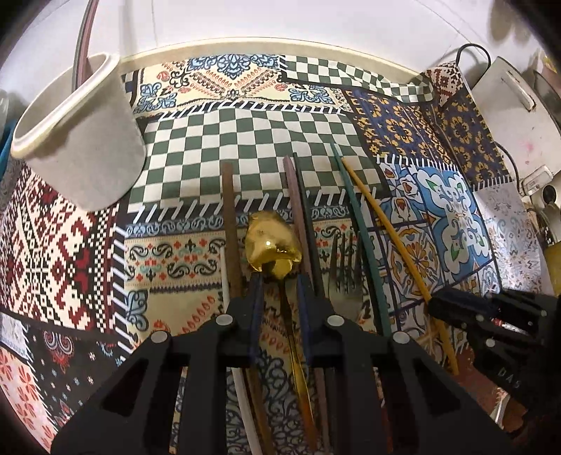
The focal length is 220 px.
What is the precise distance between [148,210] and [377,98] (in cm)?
29.6

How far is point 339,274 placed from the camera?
13.9 centimetres

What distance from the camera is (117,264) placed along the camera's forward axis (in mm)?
114

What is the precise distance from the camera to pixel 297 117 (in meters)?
0.19

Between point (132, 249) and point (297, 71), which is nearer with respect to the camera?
point (132, 249)

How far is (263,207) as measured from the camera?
14.8 centimetres

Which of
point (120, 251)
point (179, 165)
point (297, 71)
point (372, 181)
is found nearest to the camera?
point (120, 251)

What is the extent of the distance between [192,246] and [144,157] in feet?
0.29

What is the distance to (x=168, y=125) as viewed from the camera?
16.3 centimetres

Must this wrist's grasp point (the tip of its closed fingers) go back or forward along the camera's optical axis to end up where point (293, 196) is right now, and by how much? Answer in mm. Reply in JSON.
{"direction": "forward", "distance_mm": 24}

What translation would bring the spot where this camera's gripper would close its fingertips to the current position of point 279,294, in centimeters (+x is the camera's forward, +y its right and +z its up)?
(-0.3, -0.1, -0.8)

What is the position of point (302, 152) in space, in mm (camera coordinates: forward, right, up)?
(171, 18, 61)

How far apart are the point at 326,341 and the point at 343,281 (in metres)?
0.07

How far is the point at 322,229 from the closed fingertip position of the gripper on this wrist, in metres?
0.05

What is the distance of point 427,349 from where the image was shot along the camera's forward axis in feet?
0.41

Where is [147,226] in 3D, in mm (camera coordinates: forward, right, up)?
(128, -92, -1)

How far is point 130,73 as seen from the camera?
0.16m

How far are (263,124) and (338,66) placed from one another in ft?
0.54

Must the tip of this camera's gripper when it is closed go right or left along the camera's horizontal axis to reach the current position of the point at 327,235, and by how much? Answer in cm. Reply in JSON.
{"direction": "right", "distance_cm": 3.3}

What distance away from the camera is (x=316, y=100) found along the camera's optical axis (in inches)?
8.19

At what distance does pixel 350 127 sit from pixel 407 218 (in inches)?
4.19

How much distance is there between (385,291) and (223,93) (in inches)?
9.35

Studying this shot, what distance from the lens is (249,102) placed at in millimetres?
185

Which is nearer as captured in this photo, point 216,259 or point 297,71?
point 216,259

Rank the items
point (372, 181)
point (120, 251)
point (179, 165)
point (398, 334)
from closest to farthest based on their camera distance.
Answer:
point (398, 334)
point (120, 251)
point (179, 165)
point (372, 181)

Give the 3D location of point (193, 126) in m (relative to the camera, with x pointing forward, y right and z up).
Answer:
(0.166, -0.078, 0.089)

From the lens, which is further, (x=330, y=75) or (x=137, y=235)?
(x=330, y=75)
